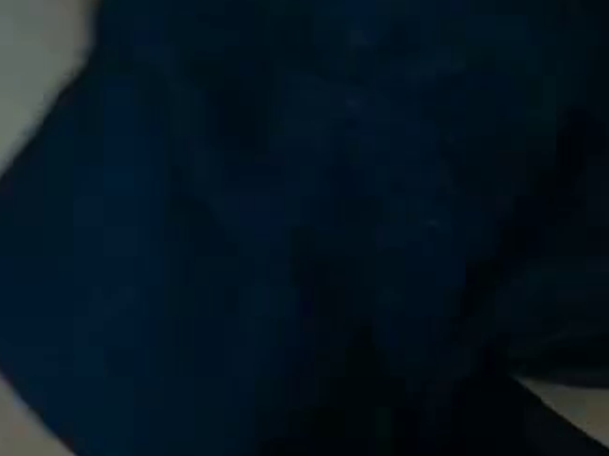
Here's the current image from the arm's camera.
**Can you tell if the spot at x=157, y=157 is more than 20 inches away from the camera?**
No

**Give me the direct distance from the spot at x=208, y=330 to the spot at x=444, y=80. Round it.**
3 inches

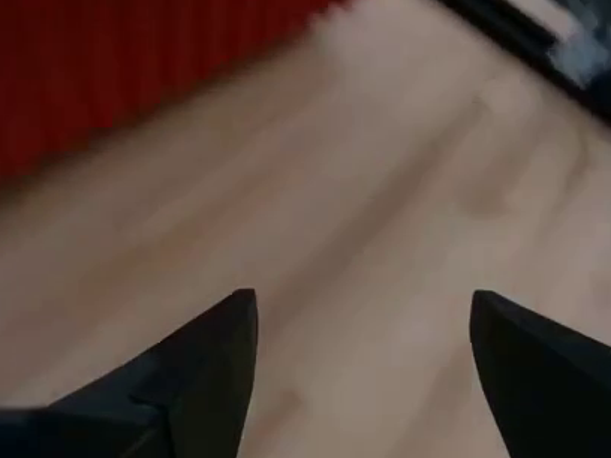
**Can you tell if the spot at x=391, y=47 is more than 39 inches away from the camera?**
No

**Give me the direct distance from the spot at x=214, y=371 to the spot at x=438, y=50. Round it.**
24 inches

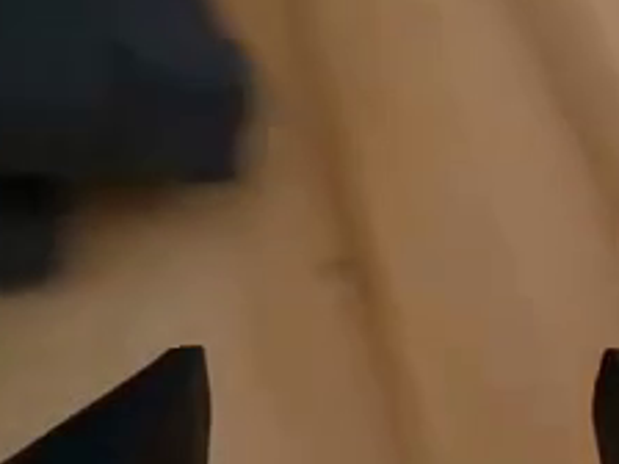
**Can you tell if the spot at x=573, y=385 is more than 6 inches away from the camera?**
Yes

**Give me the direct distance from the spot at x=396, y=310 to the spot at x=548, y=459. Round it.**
2 inches

